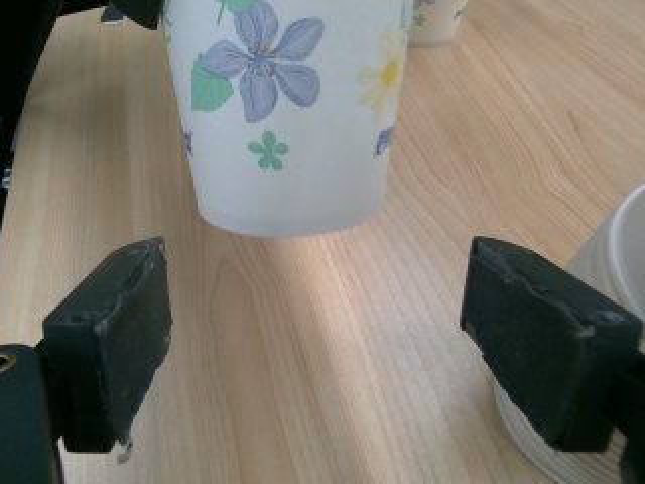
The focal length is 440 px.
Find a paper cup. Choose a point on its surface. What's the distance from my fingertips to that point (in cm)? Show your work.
Where the fingertips would meet: pixel (316, 267), depth: about 11.2 cm
Paper cup: pixel (287, 65), depth: about 8.8 cm
Forward = object depth - fingertip depth = 8.8 - 11.2 = -2.4 cm
Right of the fingertips: about -0.8 cm
Down from the fingertips: about -4.2 cm
Total distance = sqrt(forward^2 + right^2 + down^2) = sqrt((-2.4)^2 + (-0.8)^2 + (-4.2)^2) = 4.9 cm
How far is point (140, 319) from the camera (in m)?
0.082
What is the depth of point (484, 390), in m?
0.180
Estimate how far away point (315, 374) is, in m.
0.191
